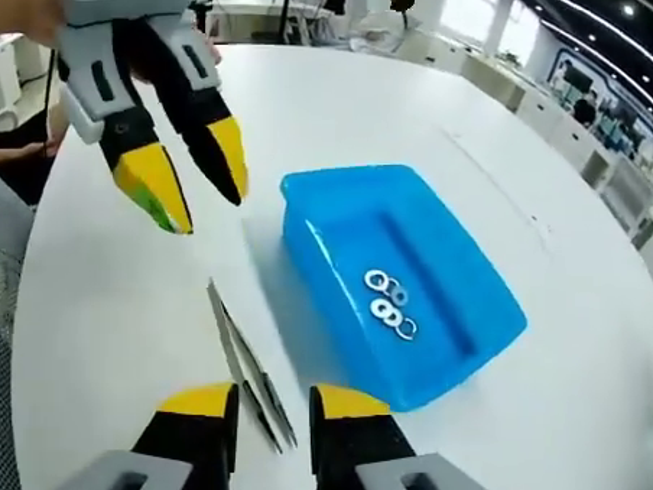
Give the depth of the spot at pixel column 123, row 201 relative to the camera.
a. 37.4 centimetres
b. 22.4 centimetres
b. 22.4 centimetres
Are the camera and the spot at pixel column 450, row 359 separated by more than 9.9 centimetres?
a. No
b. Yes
b. Yes
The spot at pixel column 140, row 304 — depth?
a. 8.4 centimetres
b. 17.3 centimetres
b. 17.3 centimetres
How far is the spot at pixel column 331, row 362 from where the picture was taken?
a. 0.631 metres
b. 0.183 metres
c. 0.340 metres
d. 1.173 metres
b. 0.183 metres
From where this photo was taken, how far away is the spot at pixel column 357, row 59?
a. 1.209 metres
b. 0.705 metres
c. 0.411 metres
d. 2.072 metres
b. 0.705 metres
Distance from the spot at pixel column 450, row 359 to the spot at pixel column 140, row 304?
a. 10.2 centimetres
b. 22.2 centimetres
b. 22.2 centimetres
